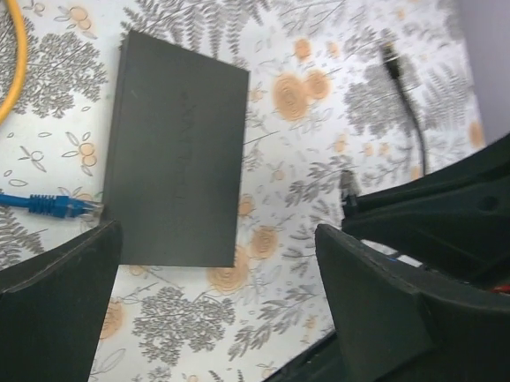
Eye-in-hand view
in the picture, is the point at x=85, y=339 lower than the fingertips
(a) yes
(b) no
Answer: (a)
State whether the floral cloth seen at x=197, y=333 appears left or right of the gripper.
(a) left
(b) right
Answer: (a)
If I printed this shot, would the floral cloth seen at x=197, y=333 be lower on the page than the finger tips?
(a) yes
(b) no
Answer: (a)
